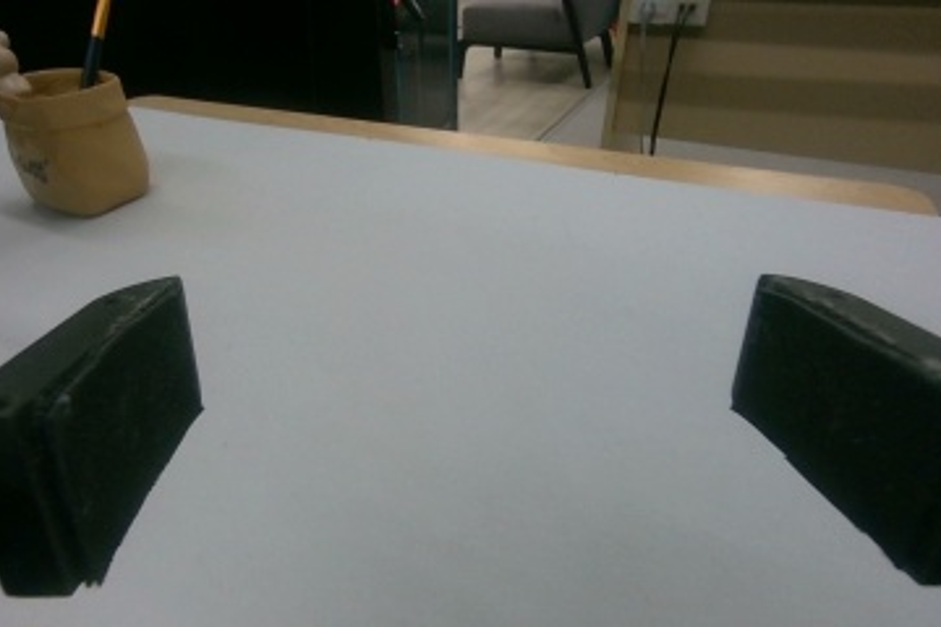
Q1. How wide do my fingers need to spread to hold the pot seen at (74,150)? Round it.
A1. roughly 8 cm

